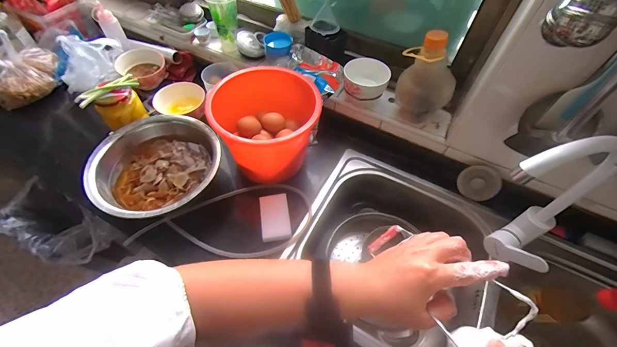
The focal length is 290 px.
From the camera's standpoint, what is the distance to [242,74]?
2.118ft

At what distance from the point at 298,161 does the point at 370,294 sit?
41.7cm

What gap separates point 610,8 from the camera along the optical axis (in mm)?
296

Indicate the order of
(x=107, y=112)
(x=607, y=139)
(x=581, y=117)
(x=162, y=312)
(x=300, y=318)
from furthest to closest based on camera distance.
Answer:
1. (x=107, y=112)
2. (x=581, y=117)
3. (x=607, y=139)
4. (x=300, y=318)
5. (x=162, y=312)

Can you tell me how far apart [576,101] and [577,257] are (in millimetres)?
380

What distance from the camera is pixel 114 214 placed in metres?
0.554

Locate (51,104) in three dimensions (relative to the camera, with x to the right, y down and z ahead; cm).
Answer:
(-79.3, -21.4, 89.1)

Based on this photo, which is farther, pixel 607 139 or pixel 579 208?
pixel 579 208

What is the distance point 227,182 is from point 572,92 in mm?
692

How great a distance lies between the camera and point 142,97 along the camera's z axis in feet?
2.908

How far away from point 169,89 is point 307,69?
39.5 centimetres

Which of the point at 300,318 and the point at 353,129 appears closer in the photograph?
the point at 300,318

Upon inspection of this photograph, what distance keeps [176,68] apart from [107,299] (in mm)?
821

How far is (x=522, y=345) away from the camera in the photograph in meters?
0.242

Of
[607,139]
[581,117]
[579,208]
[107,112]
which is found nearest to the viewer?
[607,139]

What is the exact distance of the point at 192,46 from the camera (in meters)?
0.885

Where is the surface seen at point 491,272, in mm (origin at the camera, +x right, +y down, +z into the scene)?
(181, 98, 286)

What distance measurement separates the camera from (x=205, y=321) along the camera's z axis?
29.5 cm

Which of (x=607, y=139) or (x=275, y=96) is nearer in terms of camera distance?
(x=607, y=139)

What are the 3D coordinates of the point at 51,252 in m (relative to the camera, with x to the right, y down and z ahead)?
(-0.649, 0.200, 0.730)

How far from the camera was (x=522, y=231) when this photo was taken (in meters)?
0.566

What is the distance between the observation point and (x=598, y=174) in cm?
43.0

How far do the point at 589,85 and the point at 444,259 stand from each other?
1.218ft
